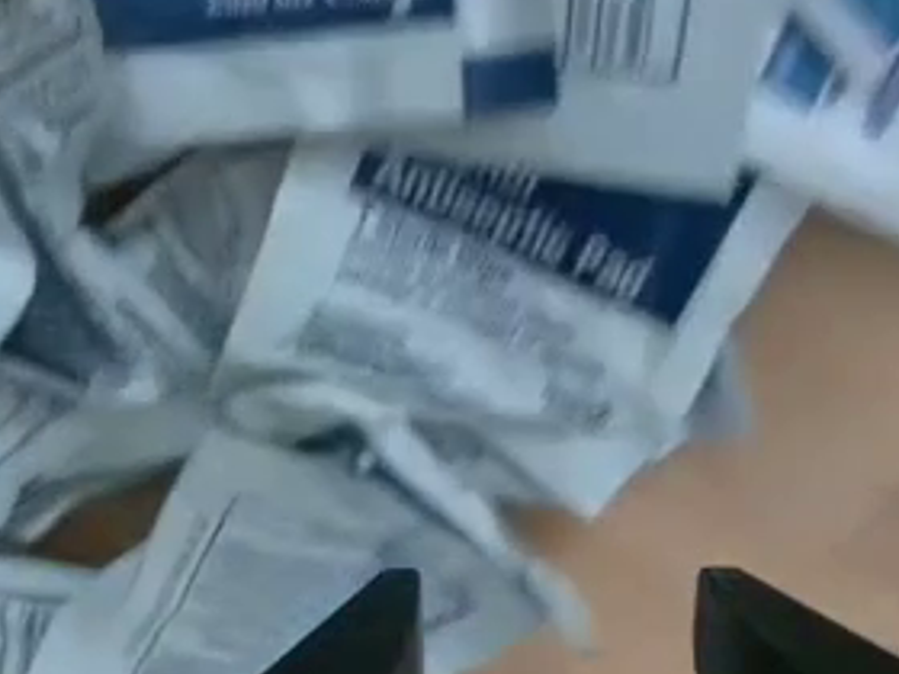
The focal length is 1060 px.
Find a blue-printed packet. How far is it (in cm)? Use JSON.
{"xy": [512, 303], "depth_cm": 11.4}
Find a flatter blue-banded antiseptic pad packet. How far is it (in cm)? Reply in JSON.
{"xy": [319, 1], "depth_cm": 10.2}
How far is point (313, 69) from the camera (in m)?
0.105
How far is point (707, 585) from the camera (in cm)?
10.4
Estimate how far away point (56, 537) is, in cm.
13.7
